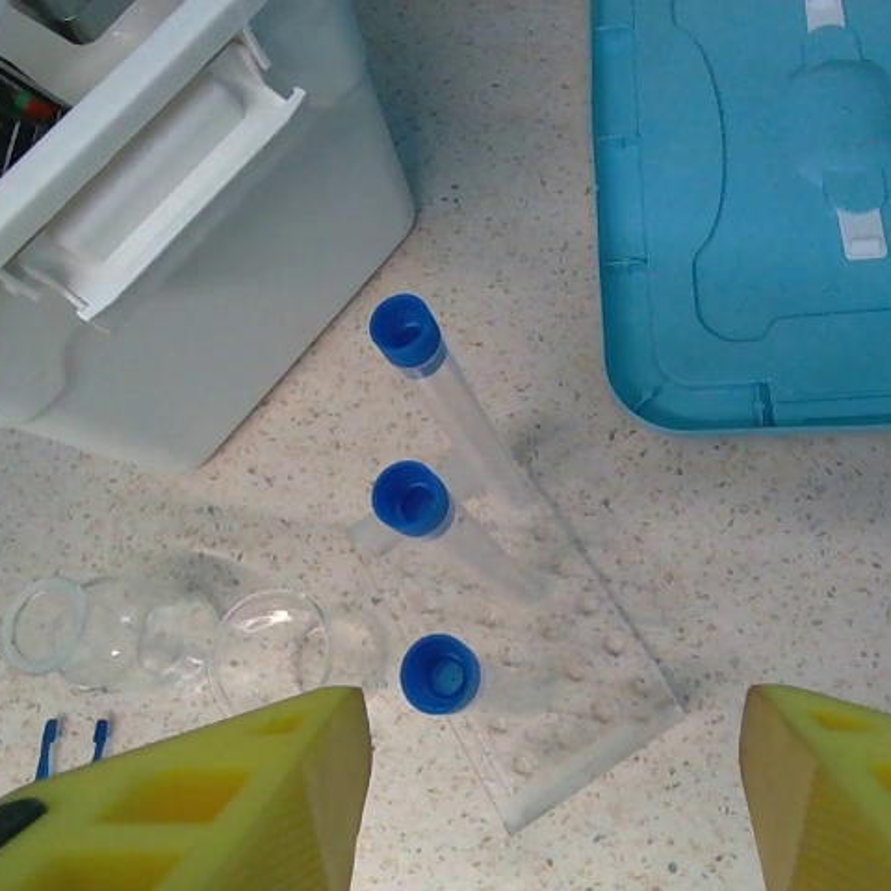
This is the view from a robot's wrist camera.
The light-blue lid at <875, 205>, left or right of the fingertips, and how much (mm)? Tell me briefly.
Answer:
153 mm right.
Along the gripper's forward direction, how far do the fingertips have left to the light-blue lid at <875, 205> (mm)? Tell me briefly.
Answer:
Something like 288 mm.
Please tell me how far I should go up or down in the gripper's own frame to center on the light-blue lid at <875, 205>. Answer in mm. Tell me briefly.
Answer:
The gripper should go 27 mm up.
